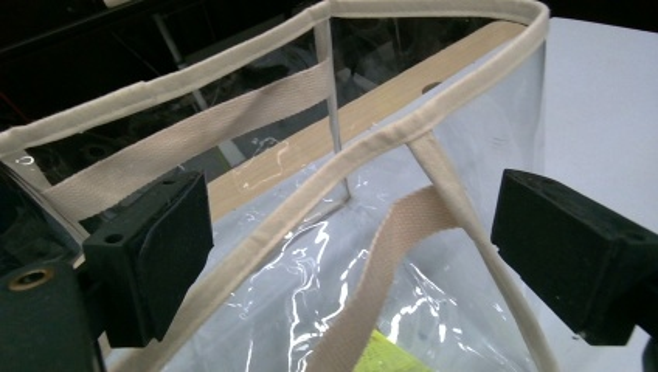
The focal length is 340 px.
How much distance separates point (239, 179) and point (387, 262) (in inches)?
12.27

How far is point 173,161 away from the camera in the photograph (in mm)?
222

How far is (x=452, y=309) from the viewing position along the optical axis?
0.263 metres

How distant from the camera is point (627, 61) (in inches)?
17.15

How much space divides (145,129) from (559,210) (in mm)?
230

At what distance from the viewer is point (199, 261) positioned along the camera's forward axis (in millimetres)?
92

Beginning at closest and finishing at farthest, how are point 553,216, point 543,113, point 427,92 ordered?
1. point 553,216
2. point 543,113
3. point 427,92

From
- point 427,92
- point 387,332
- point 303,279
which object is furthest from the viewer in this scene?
point 427,92

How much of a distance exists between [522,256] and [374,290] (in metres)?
0.062

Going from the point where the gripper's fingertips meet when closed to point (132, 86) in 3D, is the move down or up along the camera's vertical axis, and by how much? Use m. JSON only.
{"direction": "up", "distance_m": 0.050}

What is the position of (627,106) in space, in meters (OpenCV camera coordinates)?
(0.340, -0.091, 0.380)

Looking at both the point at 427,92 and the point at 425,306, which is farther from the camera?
the point at 427,92

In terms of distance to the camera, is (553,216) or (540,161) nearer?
(553,216)

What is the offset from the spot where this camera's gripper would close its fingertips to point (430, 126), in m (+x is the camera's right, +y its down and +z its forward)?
(0.030, -0.025, 0.020)

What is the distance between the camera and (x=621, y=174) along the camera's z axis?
0.320 meters

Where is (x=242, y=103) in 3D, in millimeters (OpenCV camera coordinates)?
(-57, -55, 223)

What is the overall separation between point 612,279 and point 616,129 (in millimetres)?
396

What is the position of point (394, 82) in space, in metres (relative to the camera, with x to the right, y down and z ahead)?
(0.102, -0.161, 0.524)

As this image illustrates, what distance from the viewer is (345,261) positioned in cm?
31.1

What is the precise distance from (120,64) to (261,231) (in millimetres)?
1670

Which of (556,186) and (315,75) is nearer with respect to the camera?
(556,186)

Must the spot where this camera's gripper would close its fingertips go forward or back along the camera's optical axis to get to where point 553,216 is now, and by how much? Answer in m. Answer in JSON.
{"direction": "back", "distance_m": 0.034}

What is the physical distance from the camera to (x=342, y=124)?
470 mm

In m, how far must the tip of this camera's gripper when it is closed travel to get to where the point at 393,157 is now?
0.293

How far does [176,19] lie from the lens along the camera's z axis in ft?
4.347

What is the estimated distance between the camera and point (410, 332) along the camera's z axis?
25.7 centimetres
